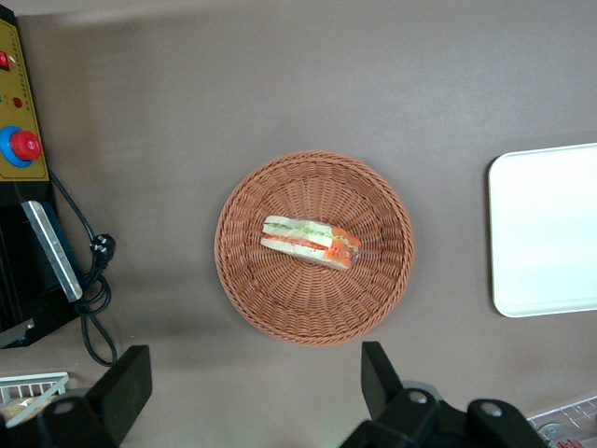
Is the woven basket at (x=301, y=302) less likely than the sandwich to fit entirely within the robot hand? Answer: Yes
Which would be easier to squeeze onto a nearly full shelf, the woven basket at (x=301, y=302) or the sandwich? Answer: The sandwich
